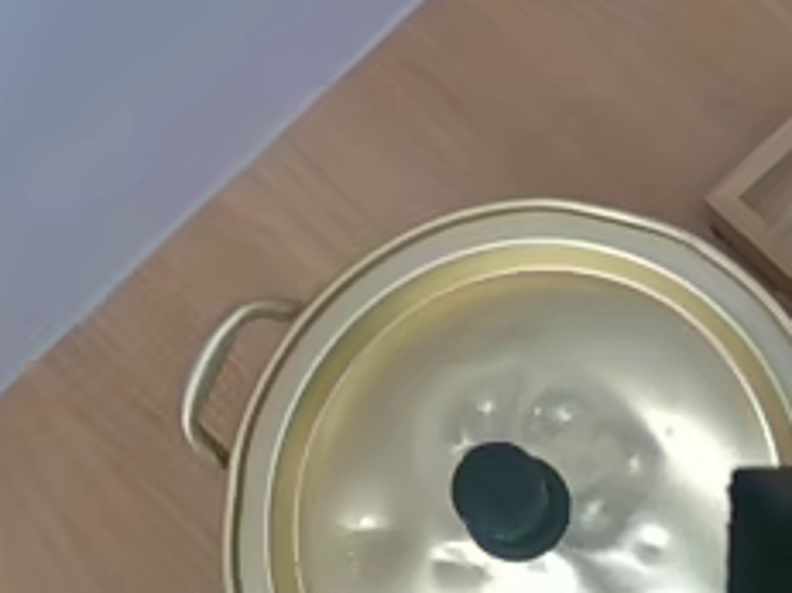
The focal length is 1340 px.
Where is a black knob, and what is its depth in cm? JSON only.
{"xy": [512, 495], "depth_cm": 32.6}
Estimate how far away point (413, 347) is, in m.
0.381
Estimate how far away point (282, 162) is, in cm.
50.7
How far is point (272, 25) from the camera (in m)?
0.473
